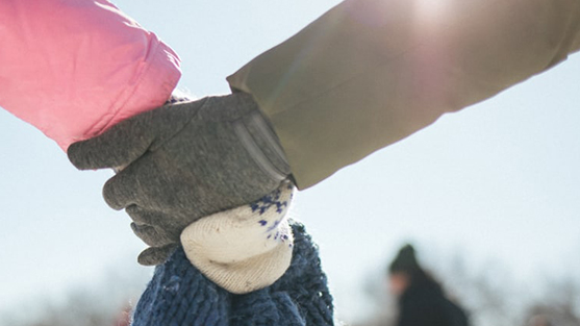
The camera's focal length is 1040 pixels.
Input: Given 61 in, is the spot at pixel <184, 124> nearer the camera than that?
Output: yes
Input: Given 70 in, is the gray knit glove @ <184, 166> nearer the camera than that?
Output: yes
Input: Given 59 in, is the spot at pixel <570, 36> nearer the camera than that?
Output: yes
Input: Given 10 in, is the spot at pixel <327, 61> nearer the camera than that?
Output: no
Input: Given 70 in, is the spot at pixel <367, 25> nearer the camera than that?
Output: yes
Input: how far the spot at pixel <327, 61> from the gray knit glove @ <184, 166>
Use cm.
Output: about 12.3 cm
